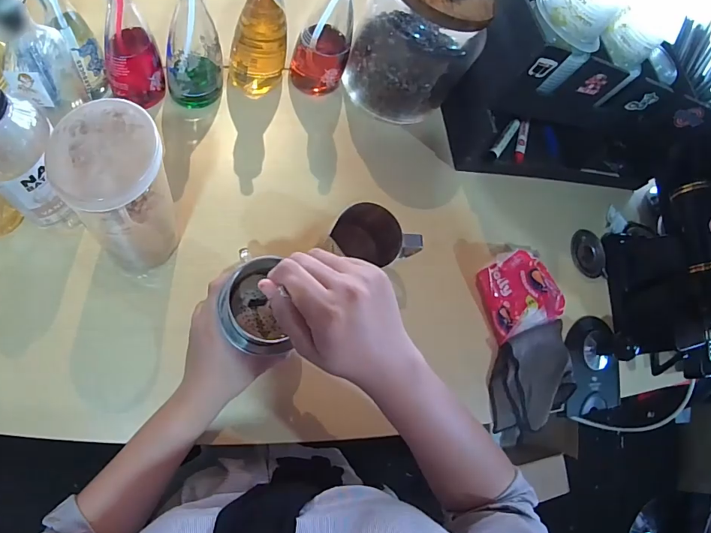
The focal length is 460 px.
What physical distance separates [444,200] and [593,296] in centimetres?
28.6

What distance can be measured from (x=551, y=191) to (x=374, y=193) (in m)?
0.29

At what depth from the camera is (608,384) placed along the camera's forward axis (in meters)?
0.61

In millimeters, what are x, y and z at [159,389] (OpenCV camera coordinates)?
(-204, 131, 444)

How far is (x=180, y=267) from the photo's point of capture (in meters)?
0.49

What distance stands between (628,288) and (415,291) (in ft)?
1.20

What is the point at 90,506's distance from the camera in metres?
0.35

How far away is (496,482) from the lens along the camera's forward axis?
1.293 ft

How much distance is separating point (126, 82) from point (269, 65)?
0.575 ft

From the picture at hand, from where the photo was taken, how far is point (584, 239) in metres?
0.66

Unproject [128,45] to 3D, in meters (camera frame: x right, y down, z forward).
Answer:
(-0.254, -0.265, 0.448)

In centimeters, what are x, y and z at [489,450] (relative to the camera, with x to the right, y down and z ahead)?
(13.2, 17.0, 40.1)

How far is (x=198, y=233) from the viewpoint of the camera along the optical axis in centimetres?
50.1

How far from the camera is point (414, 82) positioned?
53.8cm

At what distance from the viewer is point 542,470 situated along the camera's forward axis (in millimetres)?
1388

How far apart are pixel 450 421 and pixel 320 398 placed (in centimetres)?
17.0

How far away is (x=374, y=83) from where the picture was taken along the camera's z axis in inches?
21.37
